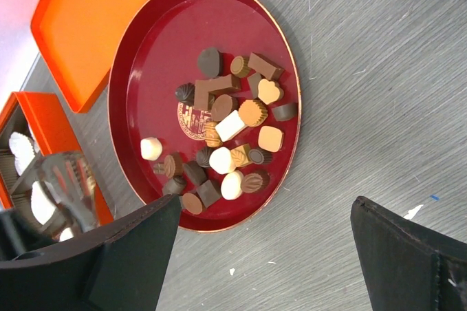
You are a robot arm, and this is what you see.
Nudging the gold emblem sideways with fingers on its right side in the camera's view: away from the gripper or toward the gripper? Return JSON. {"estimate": "away from the gripper"}
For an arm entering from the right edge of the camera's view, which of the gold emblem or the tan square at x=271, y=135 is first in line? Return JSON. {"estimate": "the tan square"}
